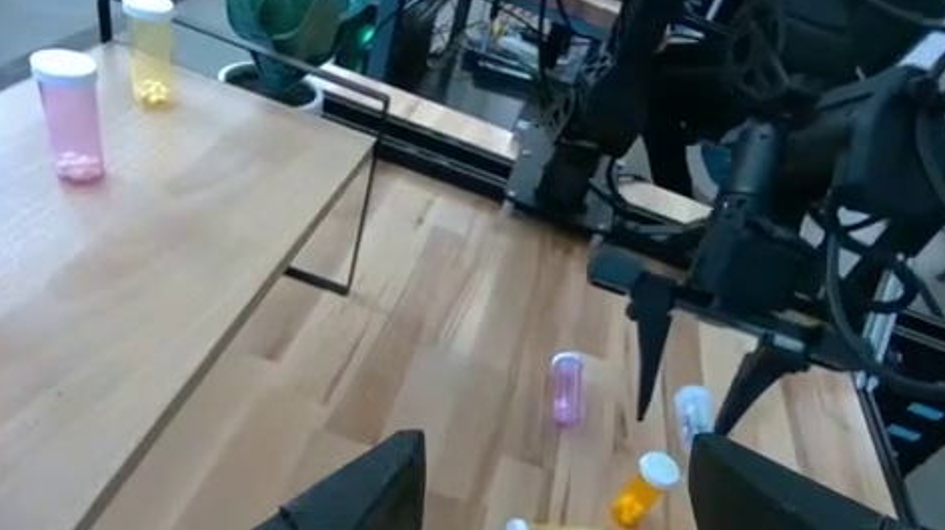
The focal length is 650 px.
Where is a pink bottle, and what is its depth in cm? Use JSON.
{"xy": [63, 69], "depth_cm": 30.4}
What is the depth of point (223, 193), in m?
0.37
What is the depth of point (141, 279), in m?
0.31
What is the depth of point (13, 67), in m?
2.08
